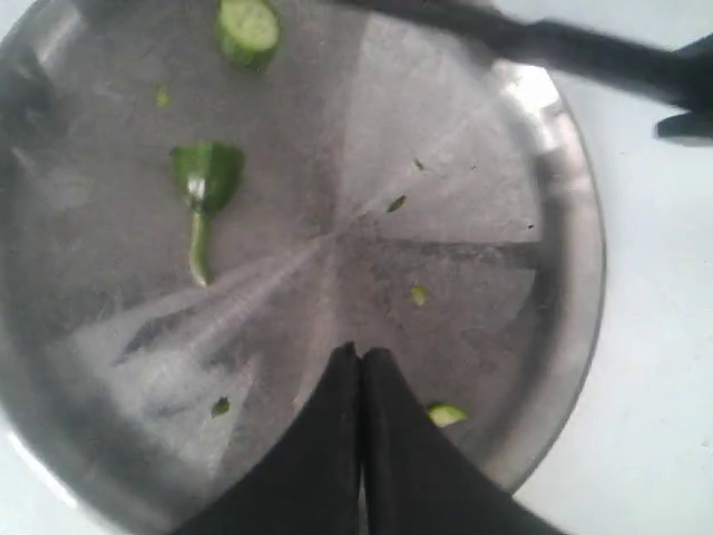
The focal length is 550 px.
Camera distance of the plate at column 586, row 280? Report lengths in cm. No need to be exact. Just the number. 27
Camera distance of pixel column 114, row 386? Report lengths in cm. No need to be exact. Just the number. 19
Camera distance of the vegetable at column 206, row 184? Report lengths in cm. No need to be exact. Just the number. 21
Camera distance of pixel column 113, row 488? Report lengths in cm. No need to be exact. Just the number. 19
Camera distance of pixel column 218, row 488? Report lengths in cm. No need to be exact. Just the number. 20
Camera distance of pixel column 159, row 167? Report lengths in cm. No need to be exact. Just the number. 21
